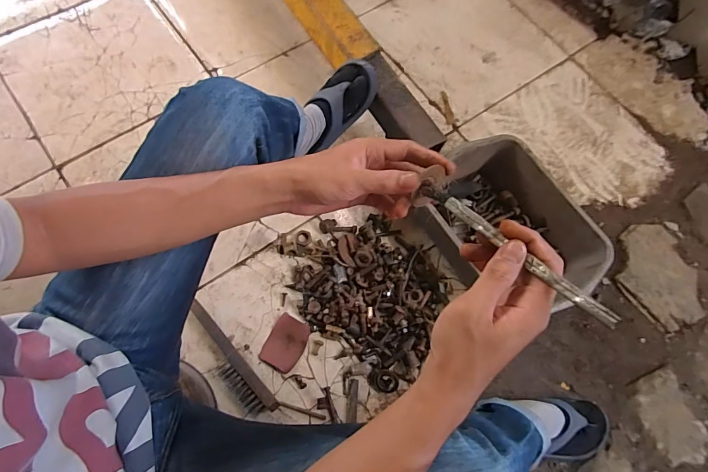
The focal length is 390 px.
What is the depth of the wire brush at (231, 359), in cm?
72.6
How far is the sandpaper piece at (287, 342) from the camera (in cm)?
75.2
